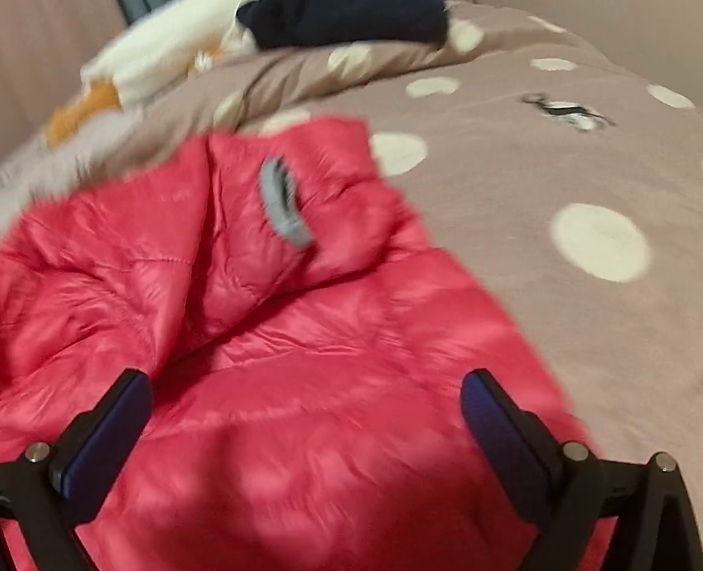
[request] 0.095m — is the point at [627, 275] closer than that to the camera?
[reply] no
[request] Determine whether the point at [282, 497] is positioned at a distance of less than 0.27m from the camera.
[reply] yes
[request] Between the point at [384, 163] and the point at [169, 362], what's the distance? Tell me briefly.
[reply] Somewhere around 0.24m.
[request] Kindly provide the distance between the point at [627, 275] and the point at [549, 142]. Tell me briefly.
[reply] Estimated: 0.16m.
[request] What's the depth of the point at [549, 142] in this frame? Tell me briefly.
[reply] It's 0.28m away.
